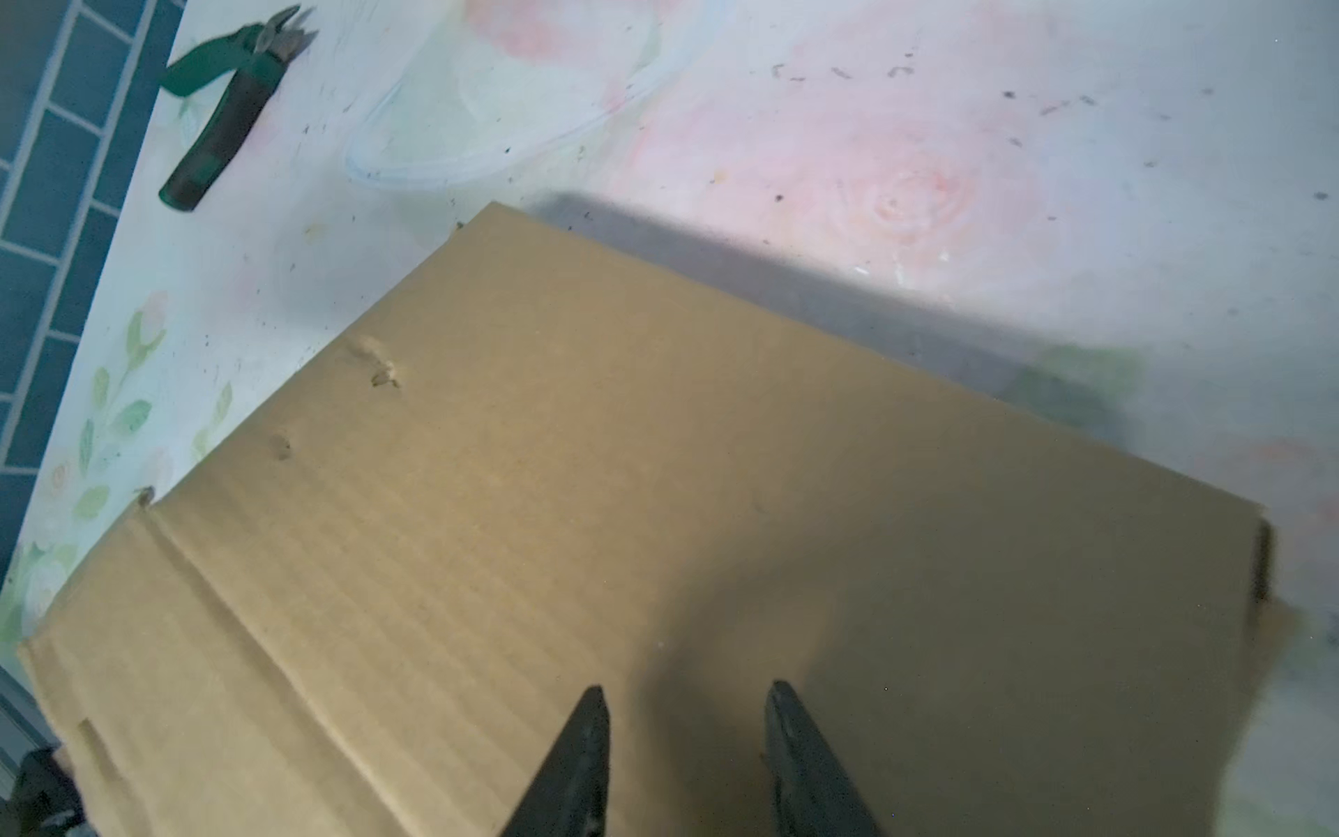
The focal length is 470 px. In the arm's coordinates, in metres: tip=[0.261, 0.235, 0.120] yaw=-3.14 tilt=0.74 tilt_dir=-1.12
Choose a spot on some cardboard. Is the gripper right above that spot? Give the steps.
Cardboard: pixel (583, 478)
Where the gripper would land: (691, 694)
Offset right in the picture ~ -0.034 m
Offset up in the picture ~ 0.046 m
Picture right, in the arm's axes = (cos(yaw), sin(yaw)) = (cos(-3.14), sin(-3.14)) = (-1.000, -0.002)
Picture up, in the arm's axes = (-sin(yaw), cos(yaw)) = (0.002, -1.000)
Move = offset right * picture right + offset up * picture up = -0.034 * (-1.000, -0.002) + 0.046 * (0.002, -1.000) = (0.034, -0.046) m
Goal = tip + move = (0.261, 0.235) + (0.034, -0.046) = (0.295, 0.189) m
Length of the move = sqrt(0.034**2 + (-0.046)**2) = 0.057 m
Lined up (within 0.02 m)? 0.057 >= 0.02, so no
